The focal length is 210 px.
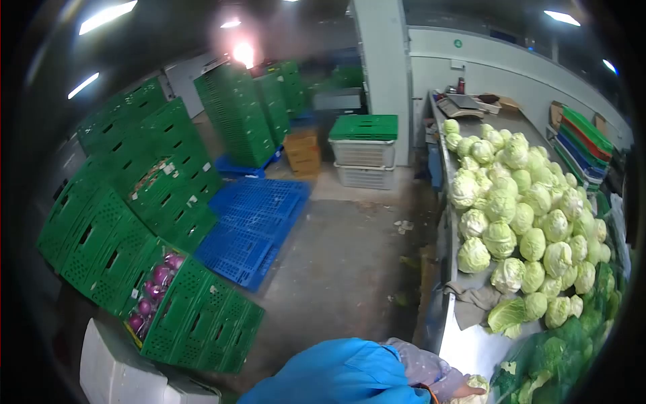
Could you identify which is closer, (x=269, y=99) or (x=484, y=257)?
(x=484, y=257)

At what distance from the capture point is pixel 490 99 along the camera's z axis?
4.500 feet

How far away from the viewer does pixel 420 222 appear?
169.8 centimetres

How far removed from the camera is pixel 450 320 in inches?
17.64

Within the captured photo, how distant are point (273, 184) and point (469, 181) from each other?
80.55 inches

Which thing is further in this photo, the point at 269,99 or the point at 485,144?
the point at 269,99

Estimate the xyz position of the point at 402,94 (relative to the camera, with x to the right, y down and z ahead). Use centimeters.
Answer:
(72.4, -96.3, 165.4)

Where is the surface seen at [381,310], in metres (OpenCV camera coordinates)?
(0.383, 0.769, 1.228)

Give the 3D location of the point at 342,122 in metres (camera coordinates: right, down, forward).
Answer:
(0.166, -0.713, 1.876)

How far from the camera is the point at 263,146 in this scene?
2.58m

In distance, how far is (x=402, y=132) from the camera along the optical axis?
185.3 cm

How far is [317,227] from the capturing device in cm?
185.7

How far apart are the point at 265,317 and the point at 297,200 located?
1.17 metres

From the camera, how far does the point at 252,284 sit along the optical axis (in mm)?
1479

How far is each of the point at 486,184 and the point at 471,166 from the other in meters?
0.20

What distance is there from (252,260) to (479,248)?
1.62 meters

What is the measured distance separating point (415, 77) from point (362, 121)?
35.97 inches

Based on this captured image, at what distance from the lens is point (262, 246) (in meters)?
1.73

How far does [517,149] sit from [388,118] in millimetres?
1417

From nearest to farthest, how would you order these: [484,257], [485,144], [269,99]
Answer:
[484,257], [485,144], [269,99]

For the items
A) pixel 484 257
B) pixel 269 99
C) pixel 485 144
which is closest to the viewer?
pixel 484 257

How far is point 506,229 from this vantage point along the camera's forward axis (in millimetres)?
448
